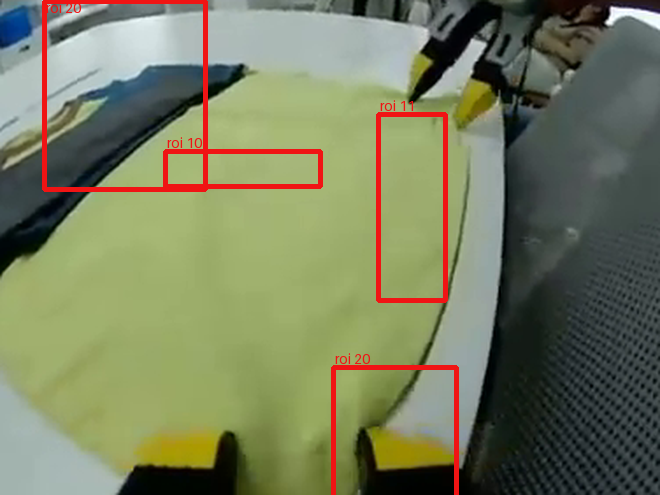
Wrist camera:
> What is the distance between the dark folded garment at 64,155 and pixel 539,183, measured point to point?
about 14.4 inches
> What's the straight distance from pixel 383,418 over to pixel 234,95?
about 12.2 inches
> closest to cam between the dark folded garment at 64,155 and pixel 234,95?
the dark folded garment at 64,155
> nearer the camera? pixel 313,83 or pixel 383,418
pixel 383,418
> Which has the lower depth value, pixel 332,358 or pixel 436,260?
pixel 332,358
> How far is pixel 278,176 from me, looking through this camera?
about 9.1 inches
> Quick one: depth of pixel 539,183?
about 8.5 inches
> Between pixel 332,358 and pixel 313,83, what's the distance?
about 11.7 inches
